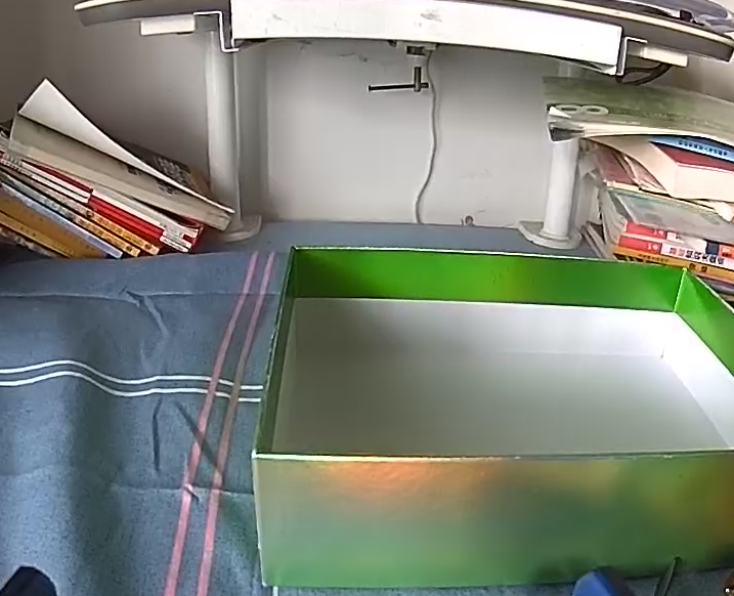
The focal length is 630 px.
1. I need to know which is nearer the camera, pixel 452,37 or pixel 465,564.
pixel 465,564
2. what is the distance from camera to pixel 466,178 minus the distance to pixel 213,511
42.0 centimetres
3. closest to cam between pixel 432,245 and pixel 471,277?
pixel 471,277
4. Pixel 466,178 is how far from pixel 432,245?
10.8 centimetres
